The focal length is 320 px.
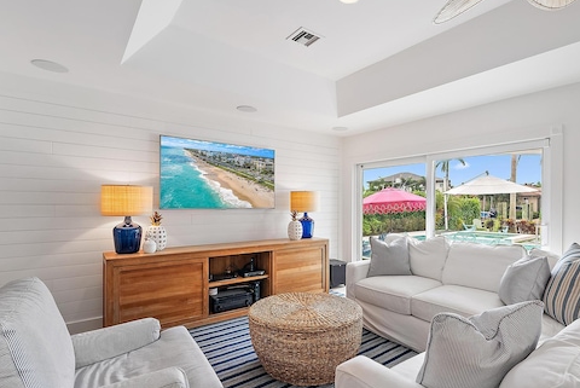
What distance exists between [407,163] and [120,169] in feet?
11.0

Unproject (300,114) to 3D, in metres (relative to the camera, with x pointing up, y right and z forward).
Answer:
(0.91, 0.14, 3.75)

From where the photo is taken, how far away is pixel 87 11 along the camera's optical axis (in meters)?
2.03

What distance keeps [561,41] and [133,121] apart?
3751mm

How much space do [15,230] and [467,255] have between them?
3974 mm

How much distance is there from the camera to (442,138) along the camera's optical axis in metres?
3.62

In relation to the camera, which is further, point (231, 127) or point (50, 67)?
point (231, 127)

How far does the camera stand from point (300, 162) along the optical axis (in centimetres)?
460

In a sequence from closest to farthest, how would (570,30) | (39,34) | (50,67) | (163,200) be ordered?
(570,30) → (39,34) → (50,67) → (163,200)

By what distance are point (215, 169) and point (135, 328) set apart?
2288mm

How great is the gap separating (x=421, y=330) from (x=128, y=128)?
3390 millimetres

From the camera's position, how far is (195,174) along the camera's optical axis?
150 inches

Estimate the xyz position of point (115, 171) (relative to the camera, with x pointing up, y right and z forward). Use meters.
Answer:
(0.22, -1.72, 3.45)

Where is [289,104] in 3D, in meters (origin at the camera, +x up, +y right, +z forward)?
(0.94, 0.02, 3.48)

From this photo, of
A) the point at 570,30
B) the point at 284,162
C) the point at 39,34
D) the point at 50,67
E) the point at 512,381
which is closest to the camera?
the point at 512,381

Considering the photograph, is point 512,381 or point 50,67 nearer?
point 512,381

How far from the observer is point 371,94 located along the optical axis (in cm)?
333

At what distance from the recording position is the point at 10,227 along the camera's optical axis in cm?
303

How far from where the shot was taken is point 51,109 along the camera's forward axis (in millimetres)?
3217

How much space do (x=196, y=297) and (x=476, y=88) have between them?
333 centimetres

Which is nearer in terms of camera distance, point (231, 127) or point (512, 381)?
point (512, 381)

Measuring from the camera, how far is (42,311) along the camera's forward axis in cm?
147

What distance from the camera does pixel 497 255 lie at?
254 cm
